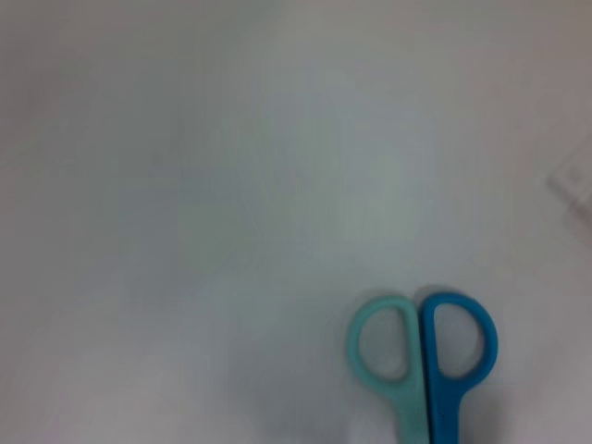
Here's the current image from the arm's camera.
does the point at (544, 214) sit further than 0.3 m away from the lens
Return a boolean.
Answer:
false
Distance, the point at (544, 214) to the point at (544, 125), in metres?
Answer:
roughly 0.034 m
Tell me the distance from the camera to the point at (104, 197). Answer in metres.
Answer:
roughly 0.216 m
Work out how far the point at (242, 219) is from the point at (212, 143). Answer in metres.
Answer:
roughly 0.032 m
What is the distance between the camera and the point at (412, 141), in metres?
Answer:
roughly 0.213 m
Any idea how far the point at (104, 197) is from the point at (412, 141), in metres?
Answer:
roughly 0.119 m
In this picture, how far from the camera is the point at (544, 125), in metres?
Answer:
roughly 0.212 m
